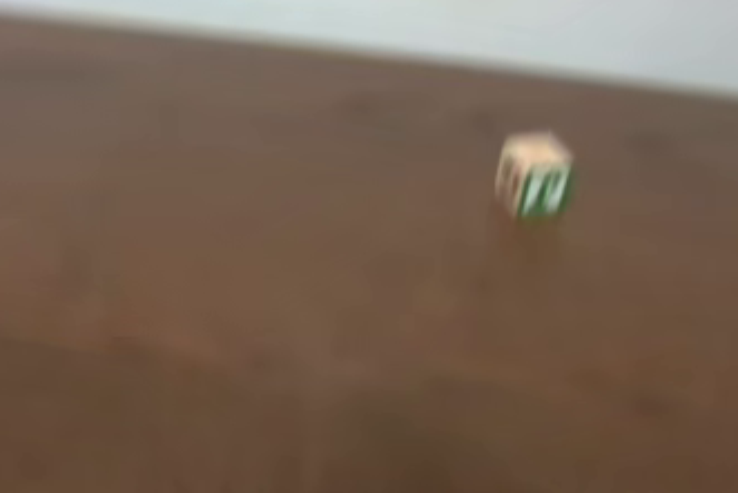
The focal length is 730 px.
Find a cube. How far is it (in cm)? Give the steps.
Pixel: (536, 163)
Opposite edges: (533, 134), (533, 215)
Size in pixels = 215 − 134 = 81 px
Actual size ≈ 4.5 cm
Depth = focal length × actual size / size in pixels = 730 × 4.5 / 81 = 40.6 cm
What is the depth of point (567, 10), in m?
0.563
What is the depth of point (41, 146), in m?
0.418
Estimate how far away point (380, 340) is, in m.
0.318
